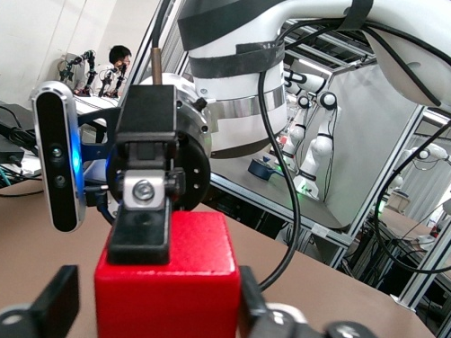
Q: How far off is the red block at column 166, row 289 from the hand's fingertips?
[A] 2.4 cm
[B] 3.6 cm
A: [B]
